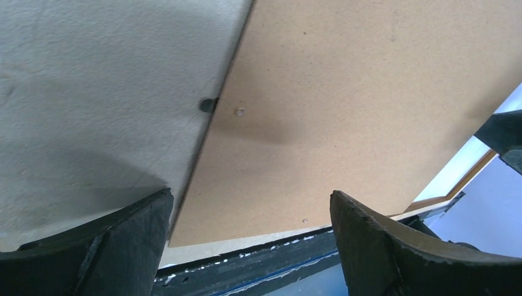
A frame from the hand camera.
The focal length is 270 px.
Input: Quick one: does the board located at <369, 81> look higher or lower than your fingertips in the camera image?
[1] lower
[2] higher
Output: [2] higher
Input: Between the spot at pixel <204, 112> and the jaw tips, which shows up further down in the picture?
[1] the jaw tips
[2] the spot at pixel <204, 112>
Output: [1] the jaw tips
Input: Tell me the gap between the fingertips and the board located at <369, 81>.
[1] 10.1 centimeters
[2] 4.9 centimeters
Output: [1] 10.1 centimeters
